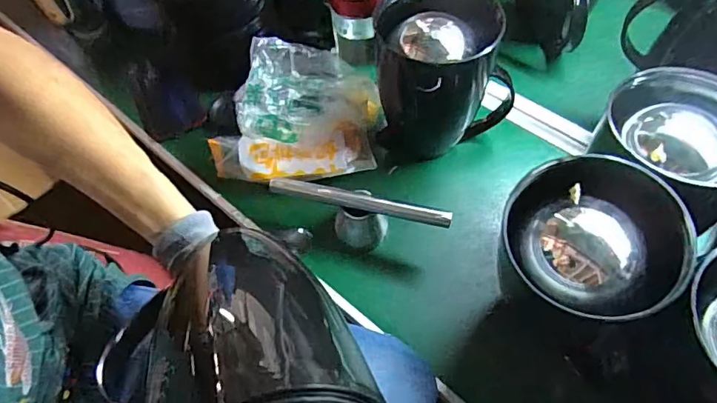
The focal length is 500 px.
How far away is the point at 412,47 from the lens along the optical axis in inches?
20.78

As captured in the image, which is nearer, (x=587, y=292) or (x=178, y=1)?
(x=587, y=292)

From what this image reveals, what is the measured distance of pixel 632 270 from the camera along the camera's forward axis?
372 millimetres

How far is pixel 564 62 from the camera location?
71.3cm

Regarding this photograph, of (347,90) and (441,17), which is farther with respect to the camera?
(347,90)

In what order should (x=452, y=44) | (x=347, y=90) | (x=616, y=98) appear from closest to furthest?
(x=616, y=98), (x=452, y=44), (x=347, y=90)

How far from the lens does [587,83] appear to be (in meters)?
0.71

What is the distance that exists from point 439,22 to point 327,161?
0.20 metres

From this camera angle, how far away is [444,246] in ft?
1.88

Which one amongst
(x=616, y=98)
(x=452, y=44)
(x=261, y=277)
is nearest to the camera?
(x=261, y=277)

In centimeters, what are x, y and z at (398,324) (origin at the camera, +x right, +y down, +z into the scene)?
(4.3, 13.2, 53.7)

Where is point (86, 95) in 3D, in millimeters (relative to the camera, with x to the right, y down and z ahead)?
(-215, -83, 394)

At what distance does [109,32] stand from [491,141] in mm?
625

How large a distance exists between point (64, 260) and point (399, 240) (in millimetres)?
350

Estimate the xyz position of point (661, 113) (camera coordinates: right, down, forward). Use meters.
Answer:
(0.271, -0.078, 0.446)

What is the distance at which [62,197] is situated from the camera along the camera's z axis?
2.518 ft

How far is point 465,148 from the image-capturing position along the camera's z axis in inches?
25.22

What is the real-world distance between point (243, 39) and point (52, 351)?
452 mm

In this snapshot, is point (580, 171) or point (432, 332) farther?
point (432, 332)

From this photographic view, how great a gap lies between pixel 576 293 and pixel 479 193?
0.23 metres

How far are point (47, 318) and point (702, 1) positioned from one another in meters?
0.71

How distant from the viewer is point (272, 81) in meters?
0.55

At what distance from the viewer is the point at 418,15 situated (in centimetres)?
52.3
